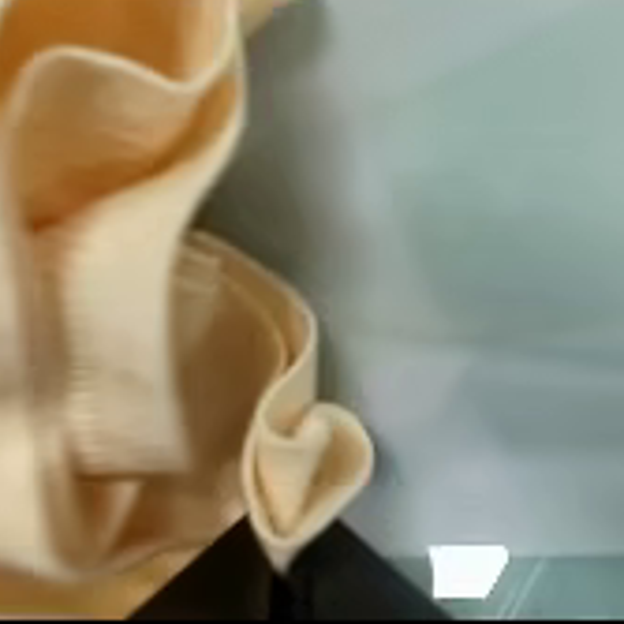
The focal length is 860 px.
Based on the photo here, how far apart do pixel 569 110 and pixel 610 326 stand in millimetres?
35

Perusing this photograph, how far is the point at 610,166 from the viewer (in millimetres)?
127

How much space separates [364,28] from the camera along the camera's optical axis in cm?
13.6

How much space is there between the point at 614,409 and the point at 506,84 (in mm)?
56

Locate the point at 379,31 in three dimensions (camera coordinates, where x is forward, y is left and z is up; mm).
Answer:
(135, -10, 43)

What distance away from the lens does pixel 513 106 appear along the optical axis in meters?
0.130

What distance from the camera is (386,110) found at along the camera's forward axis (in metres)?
0.140

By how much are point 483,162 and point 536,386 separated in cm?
4.0

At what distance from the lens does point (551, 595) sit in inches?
6.61

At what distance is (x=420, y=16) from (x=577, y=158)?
3.1 centimetres

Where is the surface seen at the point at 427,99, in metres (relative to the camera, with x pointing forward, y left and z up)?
(0.136, -0.018, 0.033)

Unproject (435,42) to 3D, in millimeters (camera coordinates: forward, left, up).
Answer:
(132, -18, 40)

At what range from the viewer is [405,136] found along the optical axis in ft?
0.461

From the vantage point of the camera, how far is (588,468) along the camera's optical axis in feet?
0.496

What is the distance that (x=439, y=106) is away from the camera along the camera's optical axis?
5.34 inches

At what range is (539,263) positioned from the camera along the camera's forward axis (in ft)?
0.456

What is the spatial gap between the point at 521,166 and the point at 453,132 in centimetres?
1.2

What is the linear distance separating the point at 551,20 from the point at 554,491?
3.21 inches
